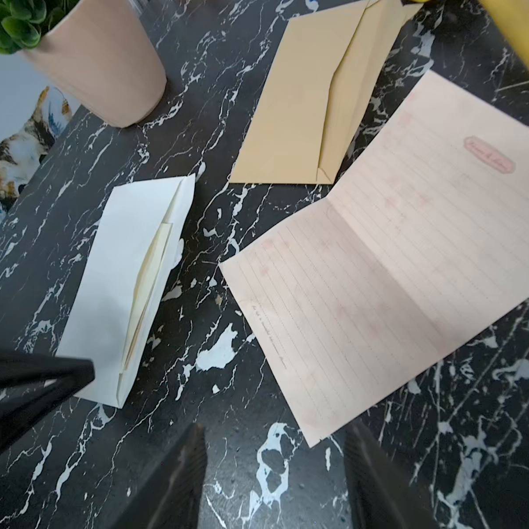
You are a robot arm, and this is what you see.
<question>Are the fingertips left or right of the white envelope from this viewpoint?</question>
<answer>right</answer>
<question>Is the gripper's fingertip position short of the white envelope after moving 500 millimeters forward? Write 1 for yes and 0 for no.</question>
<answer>0</answer>
